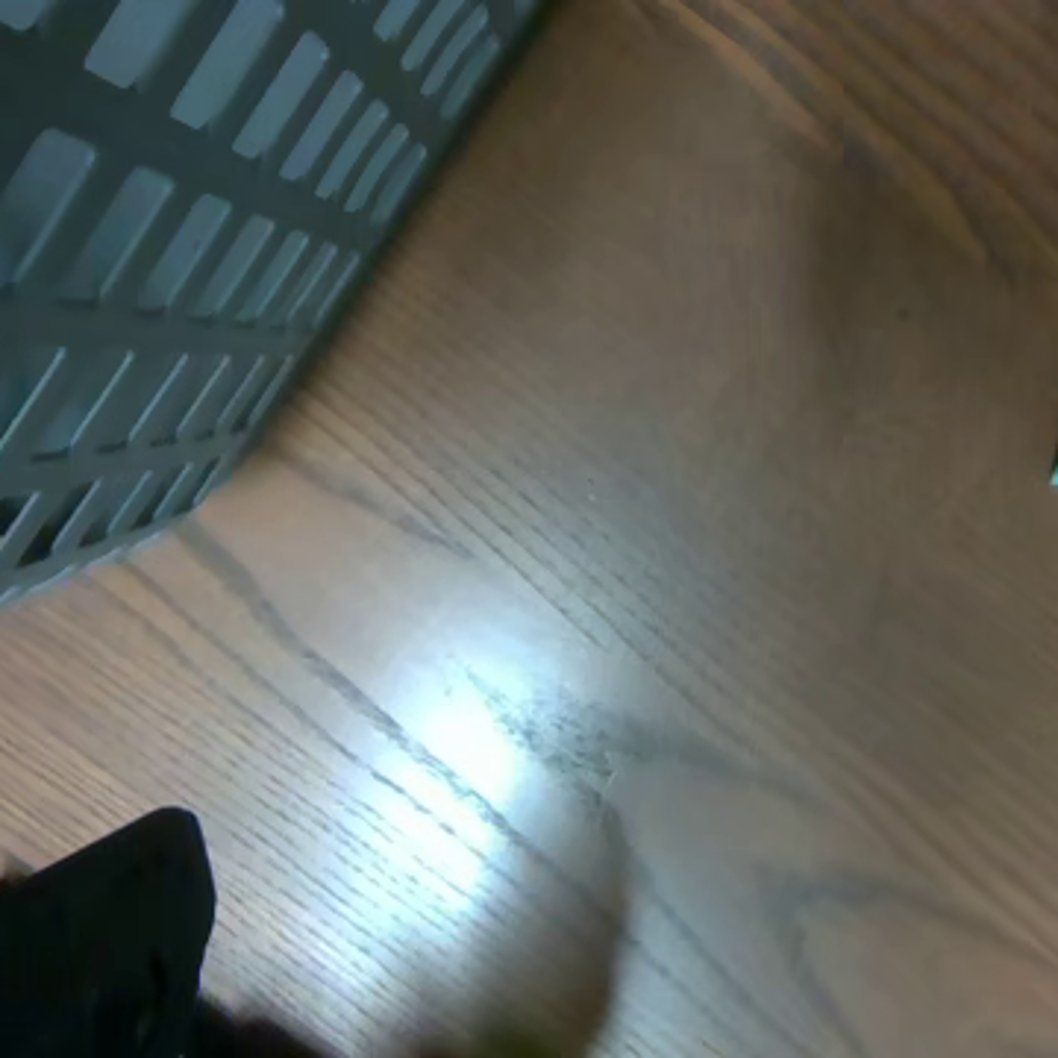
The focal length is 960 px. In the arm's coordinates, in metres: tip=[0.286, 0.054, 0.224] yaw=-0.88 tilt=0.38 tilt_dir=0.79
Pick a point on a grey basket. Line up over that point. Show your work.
Grey basket: at (63, 195)
Where the gripper would land: (683, 578)
Offset right in the image ≈ -0.099 m
Offset up in the image ≈ 0.082 m
Image right, in the arm's axes = (cos(yaw), sin(yaw)) = (cos(-0.88), sin(-0.88)) = (0.637, -0.771)
Image up, in the arm's axes = (-sin(yaw), cos(yaw)) = (0.771, 0.637)
Move = offset right · image right + offset up · image up = -0.099 · (0.637, -0.771) + 0.082 · (0.771, 0.637) = (0.000, 0.129) m
New position = tip + move = (0.286, 0.054) + (0.000, 0.129) = (0.286, 0.183) m
Distance to move = √(0.000² + 0.129²) = 0.129 m
Lined up already (within 0.02 m)? 0.129 ≥ 0.02, so no
